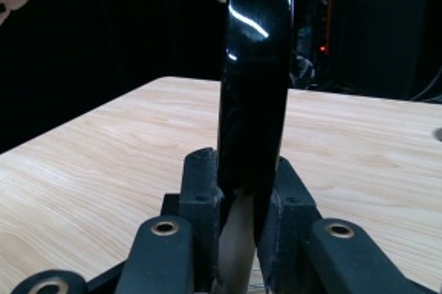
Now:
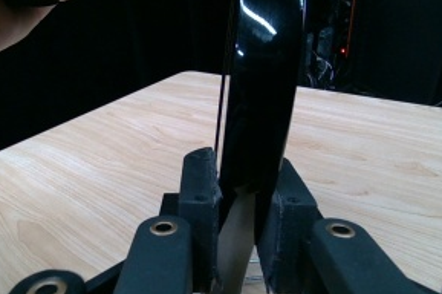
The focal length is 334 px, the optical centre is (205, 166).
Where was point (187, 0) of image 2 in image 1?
[165, 6]
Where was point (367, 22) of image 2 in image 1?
[344, 19]
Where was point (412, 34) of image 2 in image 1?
[386, 29]
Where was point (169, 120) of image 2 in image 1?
[145, 126]
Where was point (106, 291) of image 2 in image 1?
on the gripper
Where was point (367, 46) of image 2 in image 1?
[345, 43]
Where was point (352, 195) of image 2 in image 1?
[317, 189]
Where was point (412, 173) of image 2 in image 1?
[374, 166]
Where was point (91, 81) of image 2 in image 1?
[72, 91]
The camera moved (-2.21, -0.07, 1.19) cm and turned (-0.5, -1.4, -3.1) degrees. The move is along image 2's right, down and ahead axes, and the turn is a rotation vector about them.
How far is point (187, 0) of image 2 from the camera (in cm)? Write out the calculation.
Match in image 1: (165, 6)
Lens distortion: small
Without the rotation = (165, 6) rotated by (0.5, 1.4, 3.1) degrees = (182, 1)
Shift in x = 182 − 187 = -5 px, too small to triangulate
Estimated depth ≈ 133.9 cm
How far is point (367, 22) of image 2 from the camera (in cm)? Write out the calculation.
Match in image 1: (344, 19)
Lens distortion: small
Without the rotation = (344, 19) rotated by (0.5, 1.4, 3.1) degrees = (362, 22)
Shift in x = 362 − 367 = -5 px, too small to triangulate
Estimated depth ≈ 164.7 cm
